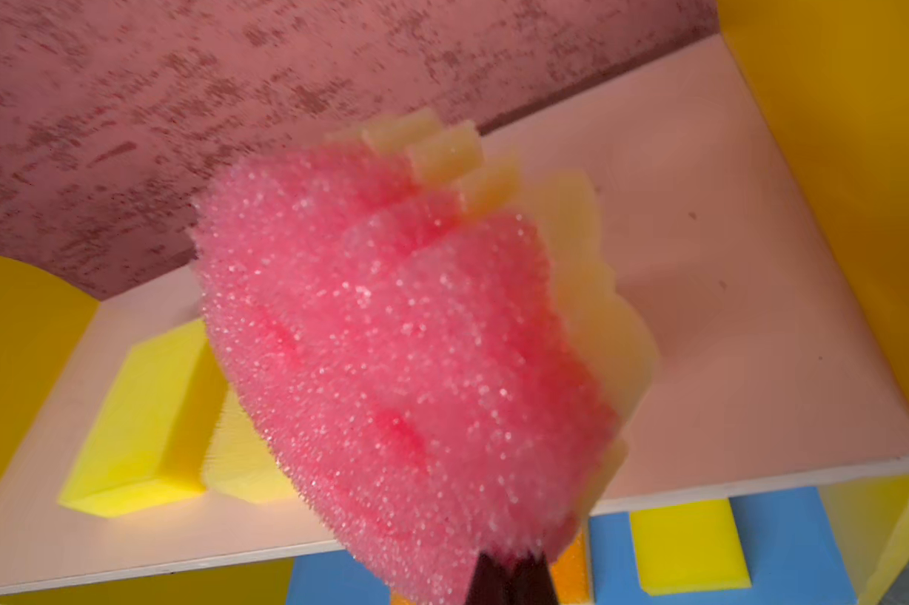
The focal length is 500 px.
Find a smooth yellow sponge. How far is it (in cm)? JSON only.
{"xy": [685, 538], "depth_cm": 34.3}
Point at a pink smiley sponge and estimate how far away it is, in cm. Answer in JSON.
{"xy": [434, 350], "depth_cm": 8.9}
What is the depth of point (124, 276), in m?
0.573
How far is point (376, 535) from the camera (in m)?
0.108
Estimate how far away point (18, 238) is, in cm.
53.1
